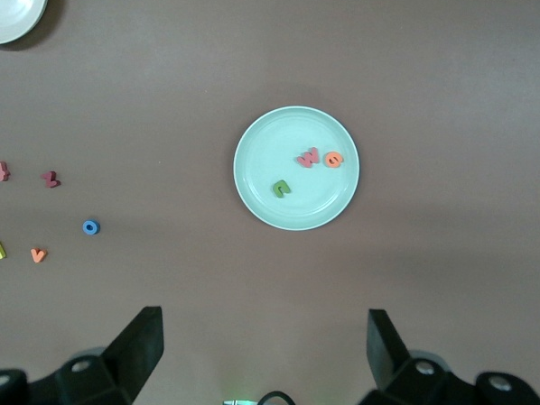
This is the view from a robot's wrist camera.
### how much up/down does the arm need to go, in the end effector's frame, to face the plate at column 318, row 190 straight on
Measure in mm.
10mm up.

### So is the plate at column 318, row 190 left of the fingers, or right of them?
Right.

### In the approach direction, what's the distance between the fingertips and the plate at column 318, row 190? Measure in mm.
416mm.

